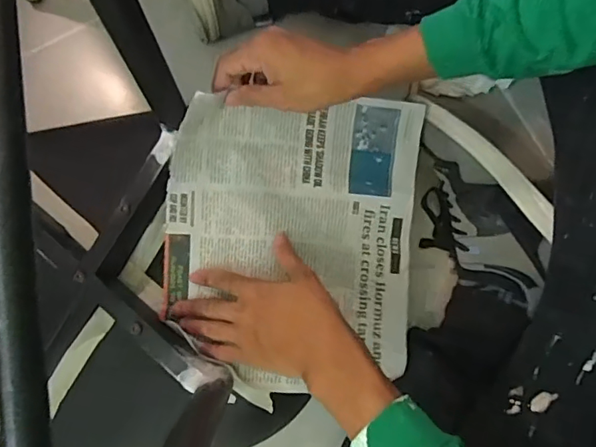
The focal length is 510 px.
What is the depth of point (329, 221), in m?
0.48
